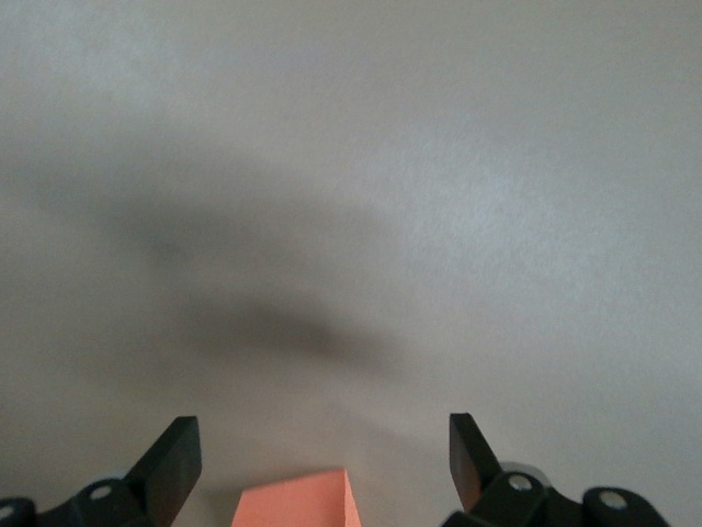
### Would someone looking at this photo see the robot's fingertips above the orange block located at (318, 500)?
yes

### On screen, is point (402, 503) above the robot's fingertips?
no

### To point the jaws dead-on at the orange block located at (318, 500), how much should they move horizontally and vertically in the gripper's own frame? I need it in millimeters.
7 to the left, then 70 down

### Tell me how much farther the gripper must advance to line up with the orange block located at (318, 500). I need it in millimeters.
50

